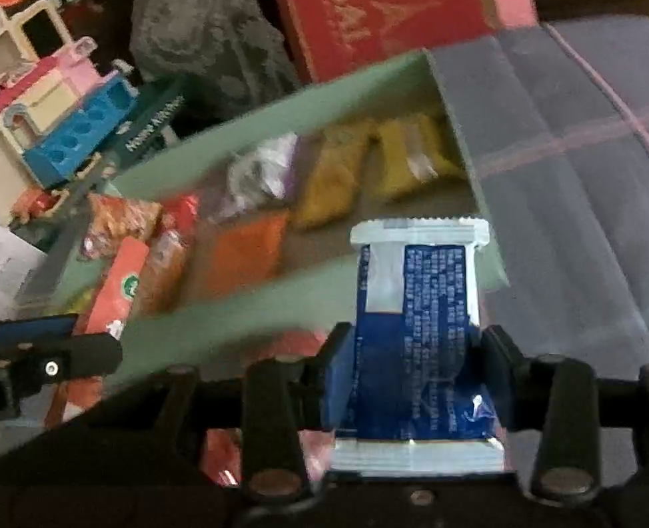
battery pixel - battery not visible
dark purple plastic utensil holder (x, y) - not in view
